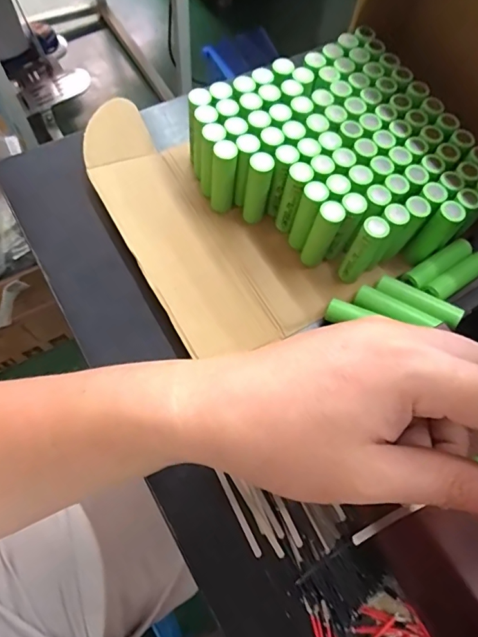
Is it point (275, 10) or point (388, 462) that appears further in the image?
point (275, 10)

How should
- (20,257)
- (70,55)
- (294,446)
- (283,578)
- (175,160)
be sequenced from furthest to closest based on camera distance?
(70,55), (20,257), (175,160), (283,578), (294,446)

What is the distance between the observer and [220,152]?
0.321m

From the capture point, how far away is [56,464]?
0.203 metres

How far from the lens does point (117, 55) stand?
1438 millimetres

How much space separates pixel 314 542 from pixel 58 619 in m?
0.244

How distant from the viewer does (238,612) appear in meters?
0.267

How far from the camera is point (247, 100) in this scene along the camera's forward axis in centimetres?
34.4

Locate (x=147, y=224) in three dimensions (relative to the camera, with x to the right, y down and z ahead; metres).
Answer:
(-0.074, -0.076, 0.358)

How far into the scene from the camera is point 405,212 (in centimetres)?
31.3

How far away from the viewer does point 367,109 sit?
35.0 centimetres

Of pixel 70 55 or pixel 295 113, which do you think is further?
pixel 70 55

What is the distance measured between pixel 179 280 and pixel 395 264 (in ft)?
0.590

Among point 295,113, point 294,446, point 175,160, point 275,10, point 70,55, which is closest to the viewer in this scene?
point 294,446

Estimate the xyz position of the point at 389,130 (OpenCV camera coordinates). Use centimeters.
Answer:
(11.7, -14.6, 34.3)

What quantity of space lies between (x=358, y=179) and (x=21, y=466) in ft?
0.917

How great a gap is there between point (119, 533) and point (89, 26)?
1.642 m

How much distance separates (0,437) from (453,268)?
33.5 centimetres

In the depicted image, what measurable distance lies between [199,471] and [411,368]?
0.569 feet

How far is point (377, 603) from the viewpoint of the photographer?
0.878 ft

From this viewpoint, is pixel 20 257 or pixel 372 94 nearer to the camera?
pixel 372 94

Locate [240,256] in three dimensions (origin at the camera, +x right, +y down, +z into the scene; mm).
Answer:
(1, -52, 367)

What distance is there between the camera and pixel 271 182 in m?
0.342
